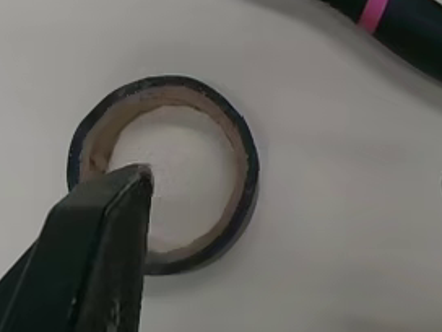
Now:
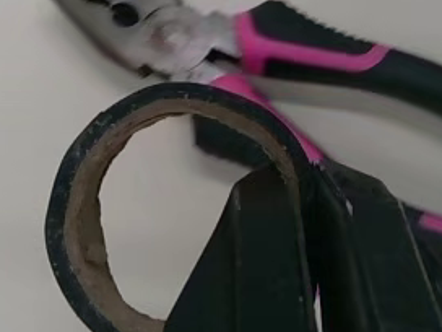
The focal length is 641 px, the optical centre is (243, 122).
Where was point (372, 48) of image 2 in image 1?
out of view
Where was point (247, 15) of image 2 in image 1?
out of view
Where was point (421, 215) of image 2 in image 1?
out of view
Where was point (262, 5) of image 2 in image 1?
out of view
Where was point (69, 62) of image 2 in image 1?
out of view
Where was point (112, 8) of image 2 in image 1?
out of view
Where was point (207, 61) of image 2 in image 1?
out of view
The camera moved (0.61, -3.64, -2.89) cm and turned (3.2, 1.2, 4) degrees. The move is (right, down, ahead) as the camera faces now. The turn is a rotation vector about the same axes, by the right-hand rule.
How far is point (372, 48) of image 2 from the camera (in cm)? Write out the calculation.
In image 1: out of view, so can't triangulate
Estimated depth ~ 17.5 cm
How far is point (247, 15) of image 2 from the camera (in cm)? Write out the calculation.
In image 1: out of view, so can't triangulate
Estimated depth ~ 18.0 cm
